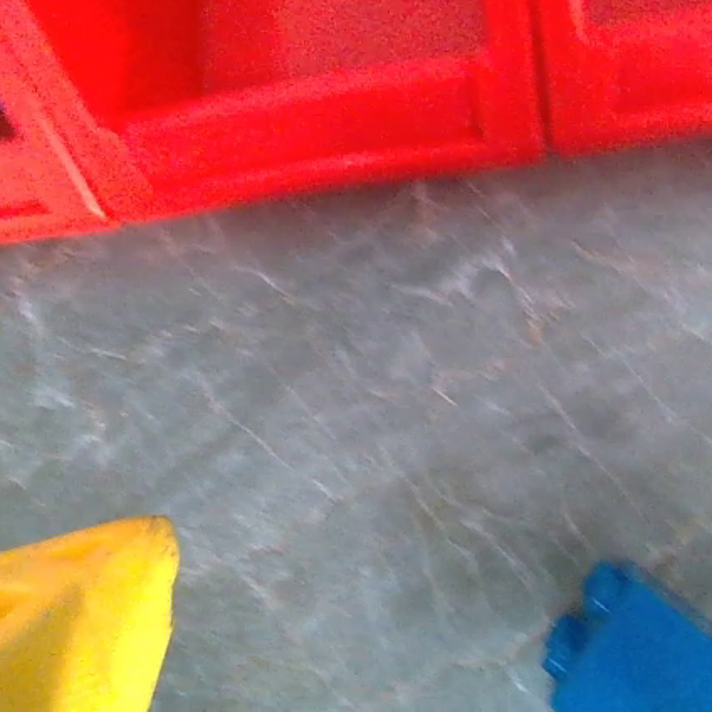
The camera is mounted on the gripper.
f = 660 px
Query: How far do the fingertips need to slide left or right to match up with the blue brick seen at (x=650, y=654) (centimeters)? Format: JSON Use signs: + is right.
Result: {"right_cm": 4.0}
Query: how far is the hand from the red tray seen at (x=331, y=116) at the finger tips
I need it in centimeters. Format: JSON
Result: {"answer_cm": 11.1}
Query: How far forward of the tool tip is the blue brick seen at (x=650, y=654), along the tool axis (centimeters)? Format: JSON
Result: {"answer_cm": 2.0}
